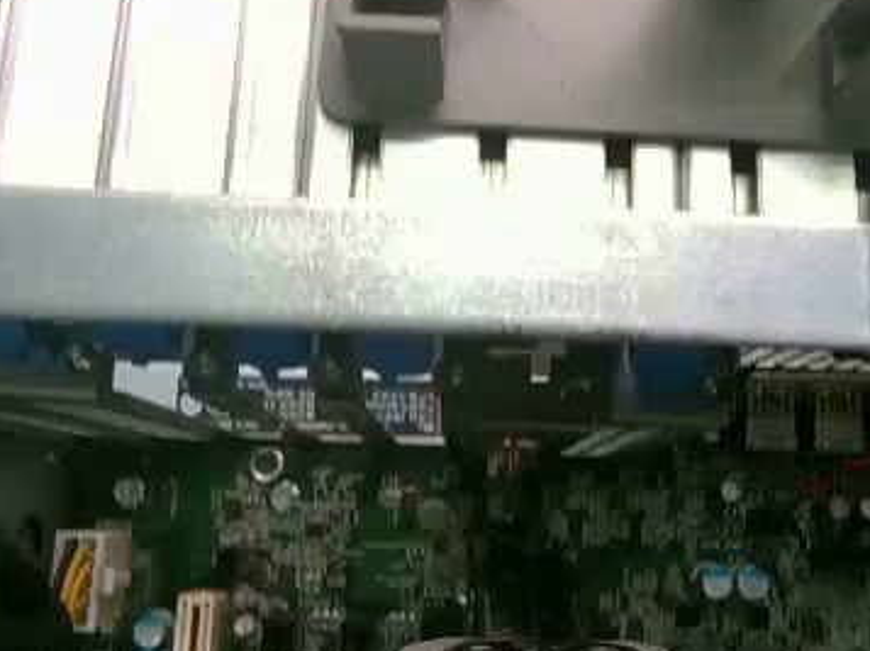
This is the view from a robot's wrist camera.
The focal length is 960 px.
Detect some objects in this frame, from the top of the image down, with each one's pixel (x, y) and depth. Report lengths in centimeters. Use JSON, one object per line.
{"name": "blue plastic part", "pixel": [135, 342], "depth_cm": 14.7}
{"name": "blue plastic part", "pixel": [269, 352], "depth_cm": 14.8}
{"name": "blue plastic part", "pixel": [391, 357], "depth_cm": 14.9}
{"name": "blue plastic part", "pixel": [661, 371], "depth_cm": 15.0}

